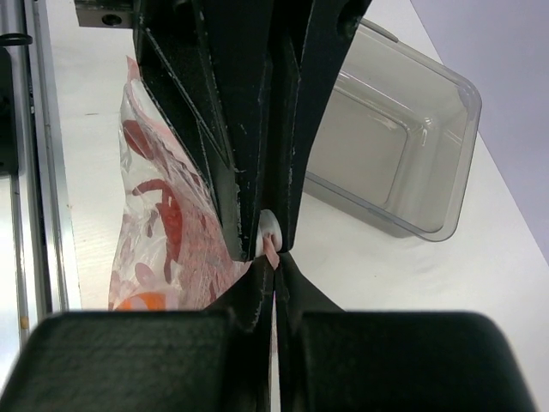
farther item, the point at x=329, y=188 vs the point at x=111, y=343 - The point at x=329, y=188
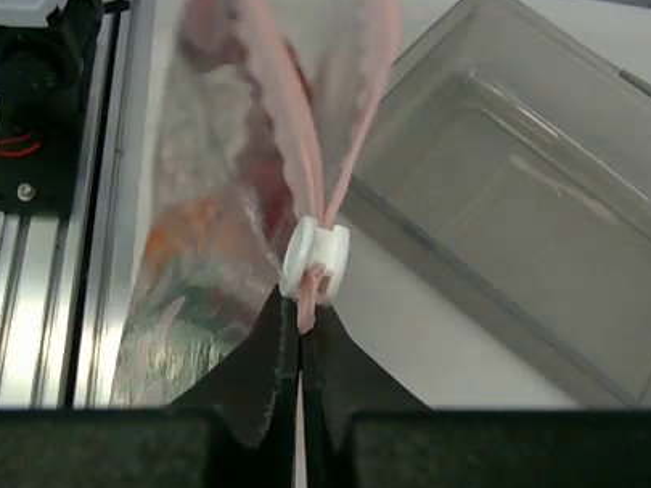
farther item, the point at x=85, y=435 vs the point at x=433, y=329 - The point at x=433, y=329
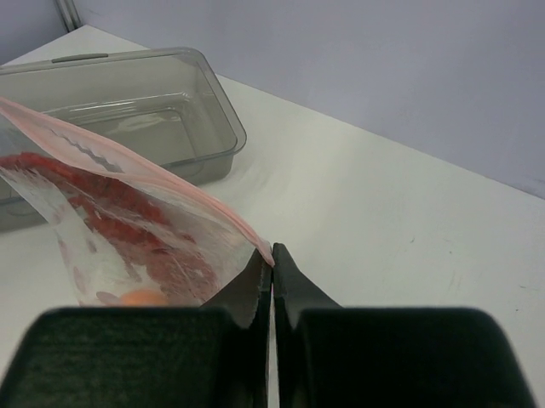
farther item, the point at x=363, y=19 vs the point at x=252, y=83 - The point at x=252, y=83
